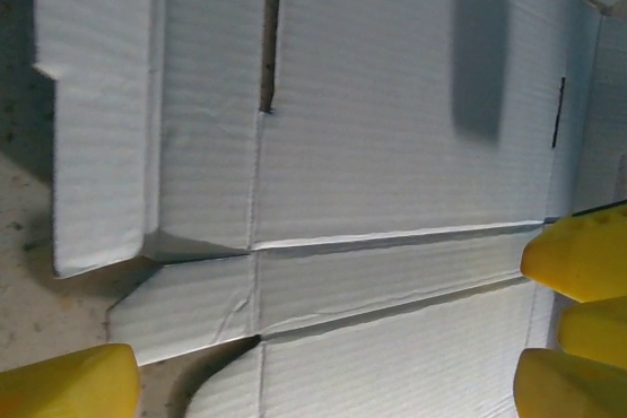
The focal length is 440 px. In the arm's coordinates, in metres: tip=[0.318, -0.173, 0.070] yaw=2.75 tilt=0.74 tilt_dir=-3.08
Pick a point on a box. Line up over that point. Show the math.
Box: pixel (386, 109)
Going straight down, the gripper lands at: (207, 293)
Gap right in the picture ≈ 0.076 m
Gap up in the picture ≈ 0.059 m
Picture right, in the arm's axes = (cos(yaw), sin(yaw)) = (cos(2.75), sin(2.75)) = (-0.924, 0.382)
Picture up, in the arm's axes = (-sin(yaw), cos(yaw)) = (-0.382, -0.924)
Move = gap right × picture right + gap up × picture up = 0.076 × (-0.924, 0.382) + 0.059 × (-0.382, -0.924) = (-0.093, -0.025) m
Target = tip + move = (0.318, -0.173) + (-0.093, -0.025) = (0.225, -0.198) m
Length of the move = √((-0.093)² + (-0.025)²) = 0.096 m
Lined up to begin with (within 0.02 m)? 0.096 ≥ 0.02, so no
